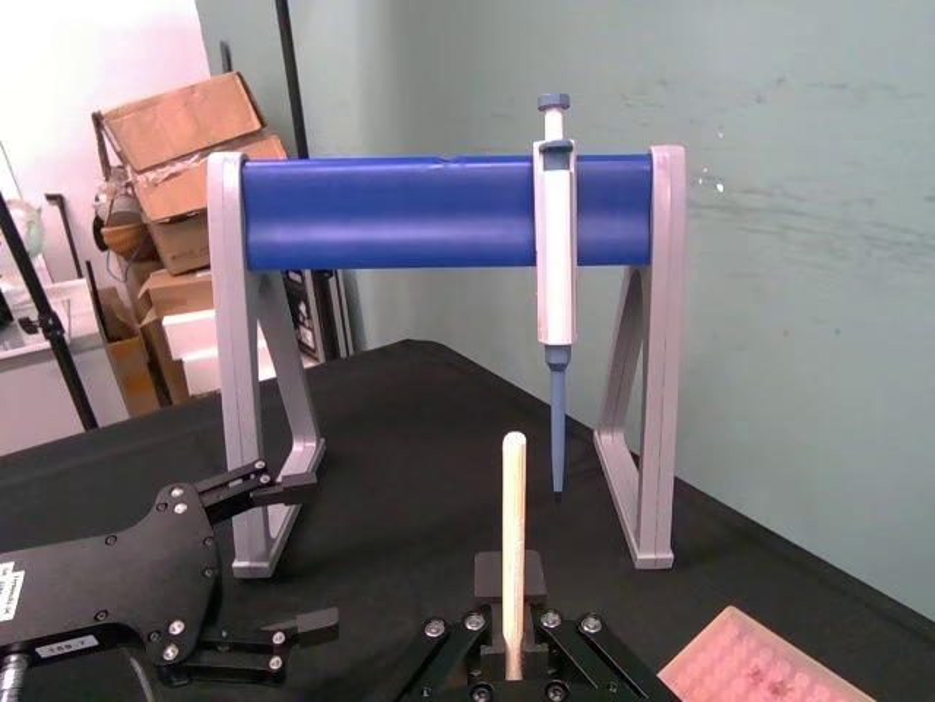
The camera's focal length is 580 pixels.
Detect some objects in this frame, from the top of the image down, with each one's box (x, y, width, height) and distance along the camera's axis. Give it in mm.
1. cardboard box: [99, 72, 165, 101], 1449 mm
2. white and blue pipette: [533, 94, 44, 409], 327 mm
3. blue and gray rack: [207, 95, 478, 483], 330 mm
4. cardboard box: [130, 135, 156, 86], 1449 mm
5. black tripod stand: [0, 193, 98, 237], 874 mm
6. cardboard box: [148, 212, 62, 63], 1541 mm
7. cardboard box: [139, 271, 74, 46], 1511 mm
8. cardboard box: [140, 310, 50, 95], 1730 mm
9. cardboard box: [107, 336, 54, 81], 1894 mm
10. pink pipette tip box: [660, 607, 214, 95], 278 mm

